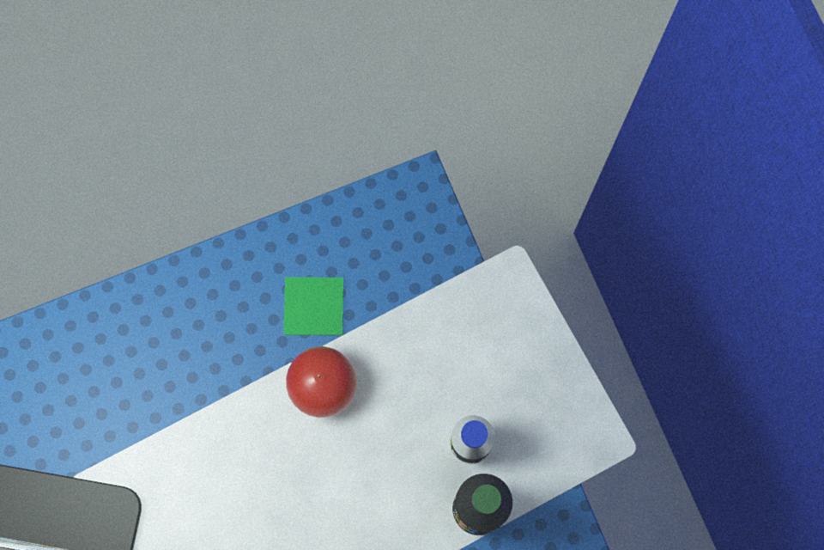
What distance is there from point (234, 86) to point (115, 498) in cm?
124.0

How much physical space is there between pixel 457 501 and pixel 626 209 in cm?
81.3

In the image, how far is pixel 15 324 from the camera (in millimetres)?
1632

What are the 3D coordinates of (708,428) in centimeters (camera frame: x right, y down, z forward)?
(47.9, 24.8, 215.6)

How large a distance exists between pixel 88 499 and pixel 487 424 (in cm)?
48.0

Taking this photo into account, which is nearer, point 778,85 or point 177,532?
point 778,85

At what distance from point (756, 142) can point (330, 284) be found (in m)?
0.531

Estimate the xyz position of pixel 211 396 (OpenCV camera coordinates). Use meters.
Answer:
(-0.242, 0.147, 1.612)

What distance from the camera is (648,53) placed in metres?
2.652

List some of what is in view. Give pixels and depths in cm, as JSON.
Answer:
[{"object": "bottle", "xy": [482, 504], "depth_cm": 140.2}]

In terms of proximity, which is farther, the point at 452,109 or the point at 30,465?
the point at 452,109

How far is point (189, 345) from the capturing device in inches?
64.03

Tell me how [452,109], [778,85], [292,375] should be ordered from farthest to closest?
1. [452,109]
2. [292,375]
3. [778,85]

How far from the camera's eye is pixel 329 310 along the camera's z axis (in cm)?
163.2

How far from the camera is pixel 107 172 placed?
2598 millimetres

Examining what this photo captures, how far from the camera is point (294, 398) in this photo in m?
1.552

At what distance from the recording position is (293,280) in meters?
1.640

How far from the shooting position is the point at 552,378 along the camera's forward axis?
1.616 meters
